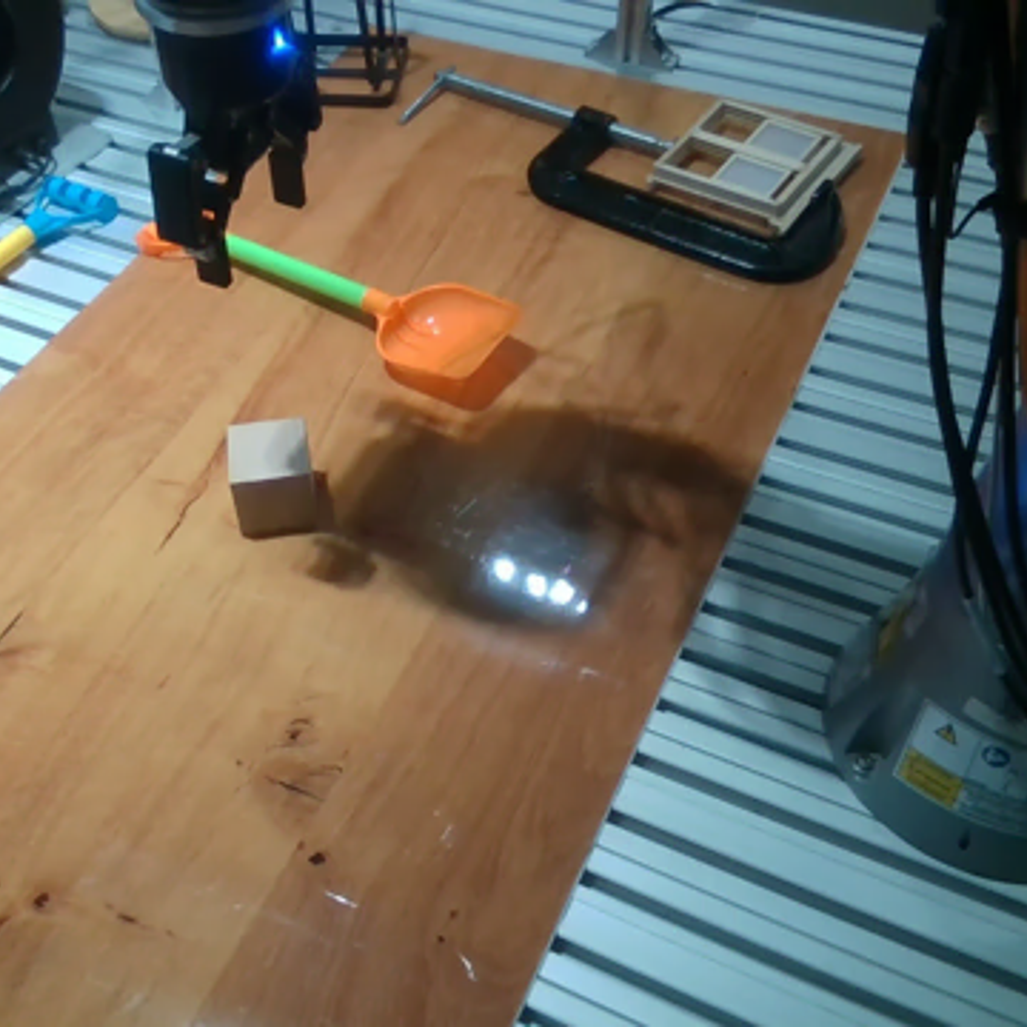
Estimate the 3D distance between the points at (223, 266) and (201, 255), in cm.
1.6
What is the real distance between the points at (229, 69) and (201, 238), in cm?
9.5
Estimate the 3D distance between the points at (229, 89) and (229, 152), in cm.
4.5
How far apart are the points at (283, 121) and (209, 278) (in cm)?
10.3
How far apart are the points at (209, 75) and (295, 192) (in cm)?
14.8
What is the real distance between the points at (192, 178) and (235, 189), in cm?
3.9
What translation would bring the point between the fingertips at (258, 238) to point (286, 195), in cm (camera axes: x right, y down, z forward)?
1.6, -3.3, 2.3
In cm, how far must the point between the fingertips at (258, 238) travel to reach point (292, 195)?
4.3
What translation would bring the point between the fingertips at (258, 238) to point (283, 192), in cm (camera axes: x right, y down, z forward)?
1.4, -3.4, 2.2
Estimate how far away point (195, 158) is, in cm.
72.1
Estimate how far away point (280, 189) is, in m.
0.855
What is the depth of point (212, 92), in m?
0.717
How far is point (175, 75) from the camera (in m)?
0.719
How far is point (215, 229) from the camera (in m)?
0.763
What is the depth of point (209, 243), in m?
0.771
